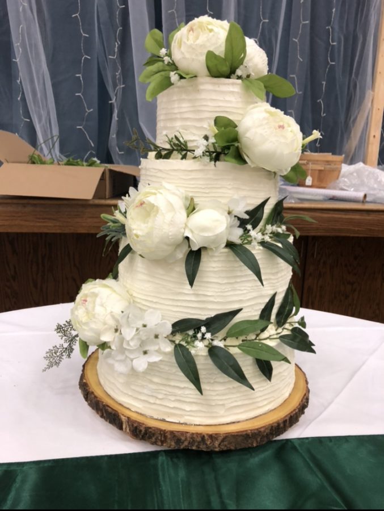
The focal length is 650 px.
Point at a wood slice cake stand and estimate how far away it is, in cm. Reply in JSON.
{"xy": [191, 432], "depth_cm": 95.1}
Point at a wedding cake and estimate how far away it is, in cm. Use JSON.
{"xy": [201, 243], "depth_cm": 92.5}
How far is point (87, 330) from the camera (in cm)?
97.0
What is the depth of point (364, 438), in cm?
99.4
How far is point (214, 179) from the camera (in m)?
0.973
